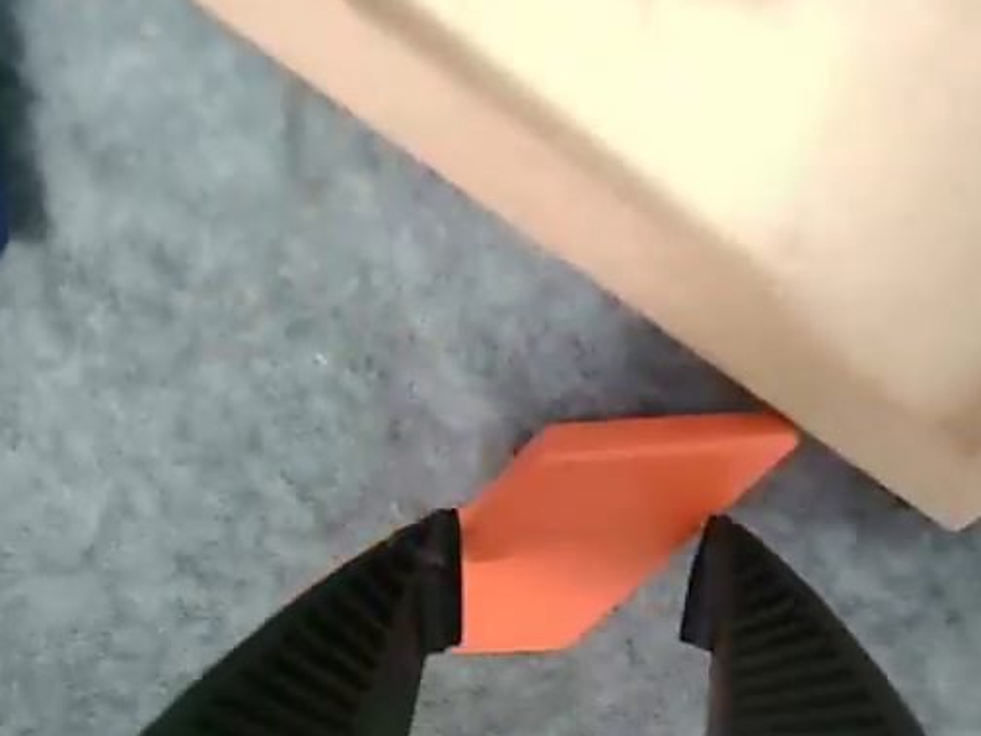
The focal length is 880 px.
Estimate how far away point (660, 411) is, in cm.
12.5
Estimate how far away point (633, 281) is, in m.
0.11
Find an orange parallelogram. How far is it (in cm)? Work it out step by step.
Location: (610, 516)
Edges: (434, 632), (714, 412)
Size in pixels = √((714 − 434)² + (632 − 412)²) = 356 px
Real size ≈ 4.8 cm
Depth = focal length × real size ÷ size in pixels = 880 × 4.8 ÷ 356 = 11.9 cm
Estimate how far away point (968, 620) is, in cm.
14.0
